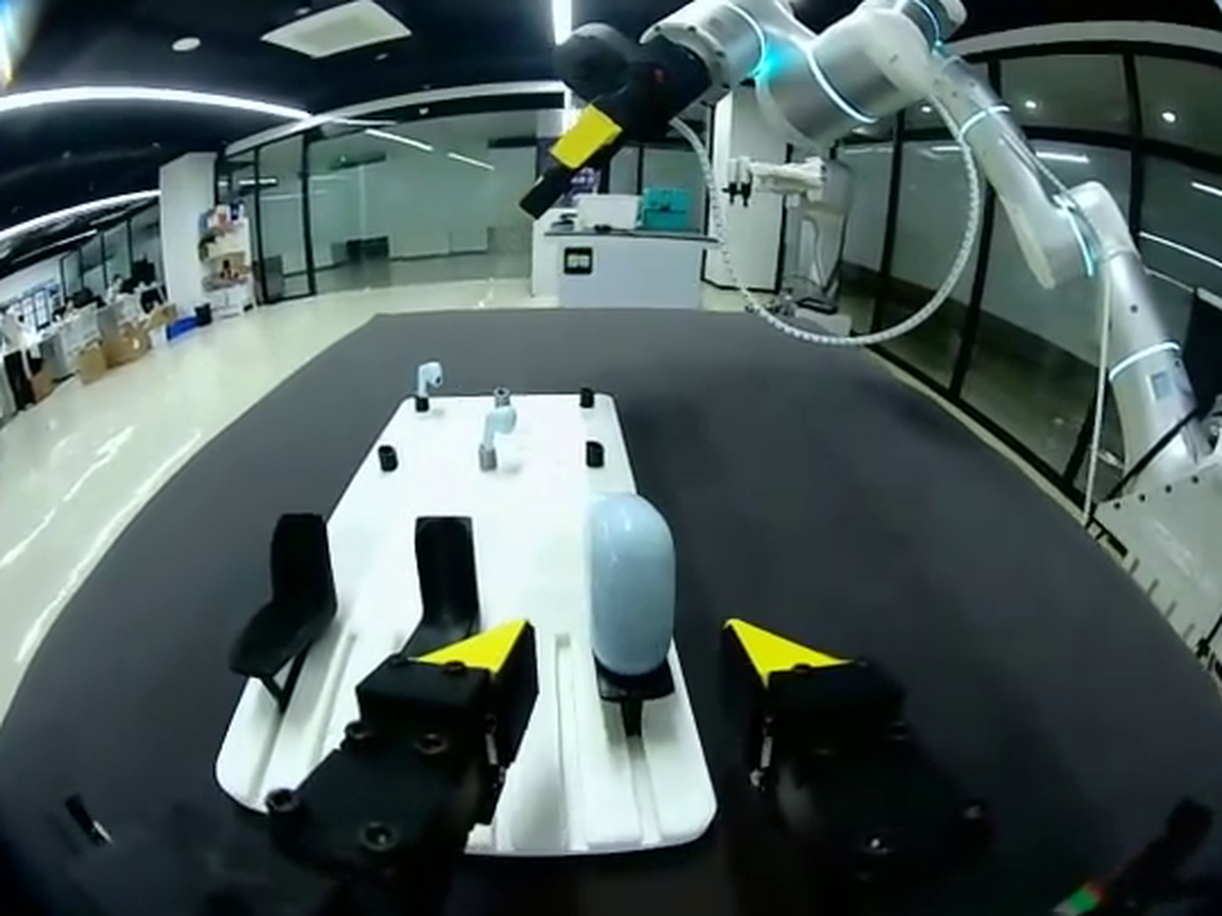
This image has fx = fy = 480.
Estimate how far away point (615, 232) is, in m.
2.373
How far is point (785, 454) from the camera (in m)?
0.304
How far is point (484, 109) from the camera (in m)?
3.782
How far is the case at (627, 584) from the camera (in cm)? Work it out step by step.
Real size: about 2.1 cm
Opposite edges: (588, 584), (674, 584)
Size in the image = 674 - 588 = 86 px
Distance = focal length * real size / size in the image = 480 * 2.1 / 86 = 11.7 cm
